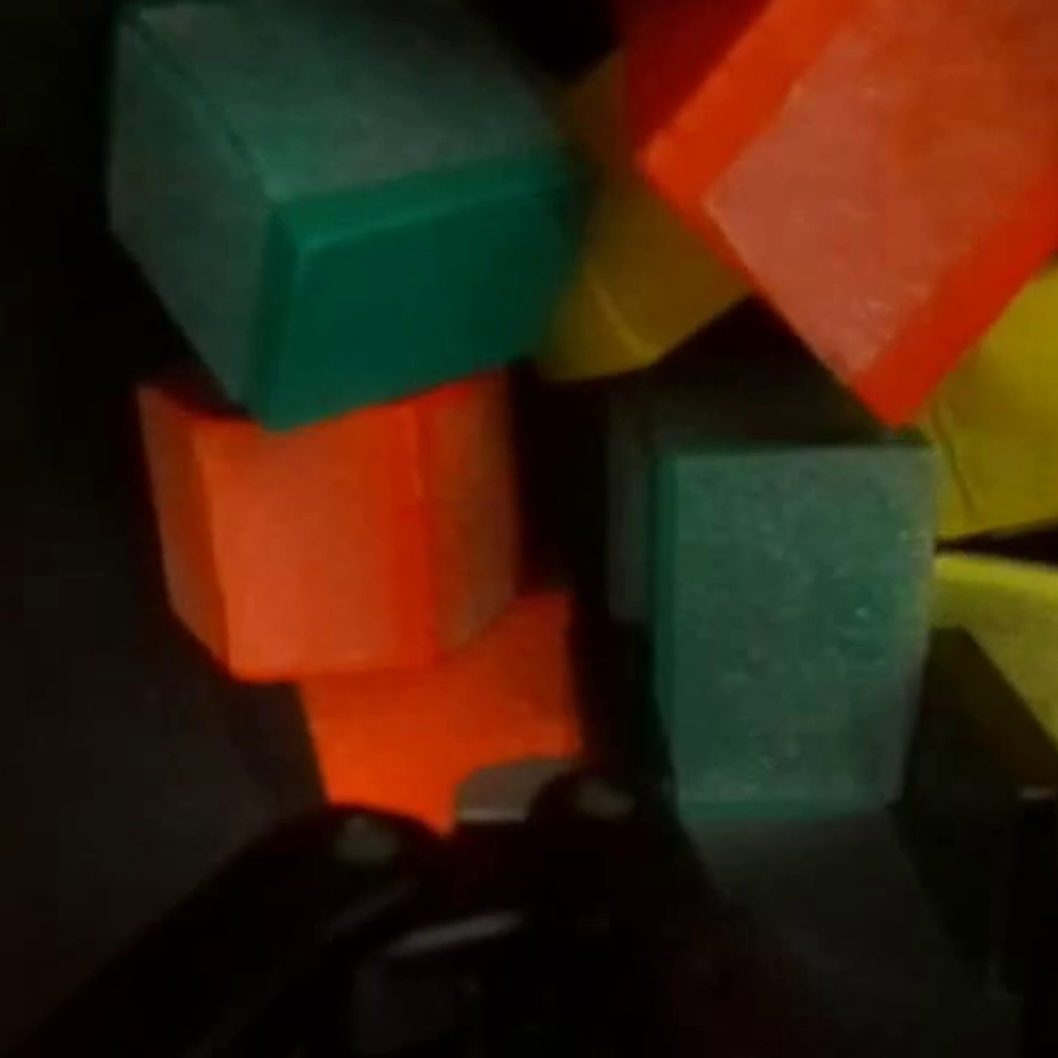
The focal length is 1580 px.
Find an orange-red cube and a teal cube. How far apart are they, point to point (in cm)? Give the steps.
Orange-red cube: pixel (339, 522), depth ≈ 15.5 cm
Teal cube: pixel (347, 177), depth ≈ 13.2 cm
Gap across the image ≈ 2.8 cm
Depth gap = 15.5 - 13.2 = 2.3 cm
Straight-line distance = √(gap across the image² + depth gap²) = √(2.8² + 2.3²) = 3.6 cm
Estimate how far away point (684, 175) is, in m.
0.131
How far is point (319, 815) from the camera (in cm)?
12.2
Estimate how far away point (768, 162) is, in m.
0.132
